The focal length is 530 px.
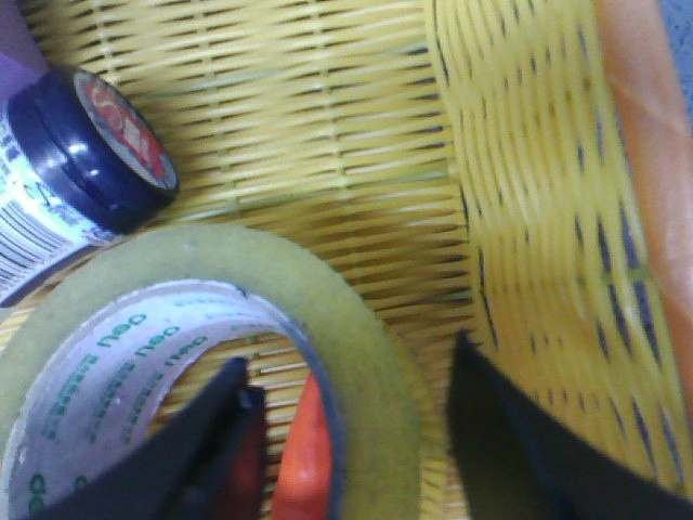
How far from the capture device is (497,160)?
155mm

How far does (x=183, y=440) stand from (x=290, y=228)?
0.346 feet

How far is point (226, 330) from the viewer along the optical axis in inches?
6.55

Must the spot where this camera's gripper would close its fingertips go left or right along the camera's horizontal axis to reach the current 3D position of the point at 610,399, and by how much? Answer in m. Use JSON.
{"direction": "right", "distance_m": 0.060}

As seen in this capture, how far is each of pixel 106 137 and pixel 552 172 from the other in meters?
0.115

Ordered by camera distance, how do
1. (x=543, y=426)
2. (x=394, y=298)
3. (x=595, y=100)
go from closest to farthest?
(x=543, y=426), (x=595, y=100), (x=394, y=298)

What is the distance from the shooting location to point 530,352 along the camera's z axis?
0.152 metres

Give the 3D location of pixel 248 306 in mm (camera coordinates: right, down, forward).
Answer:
(-22, 14, 125)

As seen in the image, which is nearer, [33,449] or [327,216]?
[33,449]

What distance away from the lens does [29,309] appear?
0.184 metres

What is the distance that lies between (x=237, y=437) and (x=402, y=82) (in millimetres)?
128

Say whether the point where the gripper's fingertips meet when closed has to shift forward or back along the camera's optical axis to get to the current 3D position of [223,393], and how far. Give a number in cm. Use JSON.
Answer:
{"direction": "back", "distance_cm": 2.2}

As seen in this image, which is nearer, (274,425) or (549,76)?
(549,76)

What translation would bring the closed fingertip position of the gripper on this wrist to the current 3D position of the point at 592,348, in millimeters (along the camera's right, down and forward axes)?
(57, -8, 13)

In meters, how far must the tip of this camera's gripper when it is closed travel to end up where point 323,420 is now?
0.046

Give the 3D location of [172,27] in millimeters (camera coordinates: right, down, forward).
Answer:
(-59, -76, 186)

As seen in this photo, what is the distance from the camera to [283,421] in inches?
6.84

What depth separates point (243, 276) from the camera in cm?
12.2

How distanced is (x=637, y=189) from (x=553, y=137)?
0.089ft

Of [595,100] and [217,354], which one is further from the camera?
[217,354]

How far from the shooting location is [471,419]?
0.321 ft

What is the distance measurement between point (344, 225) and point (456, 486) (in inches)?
3.53

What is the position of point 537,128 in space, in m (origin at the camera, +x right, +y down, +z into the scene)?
(0.050, -0.031, 0.138)

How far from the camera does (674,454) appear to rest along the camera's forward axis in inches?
4.37

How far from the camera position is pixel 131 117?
16.5cm

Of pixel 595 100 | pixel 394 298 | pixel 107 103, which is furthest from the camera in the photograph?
pixel 394 298

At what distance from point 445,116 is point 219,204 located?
0.267 ft
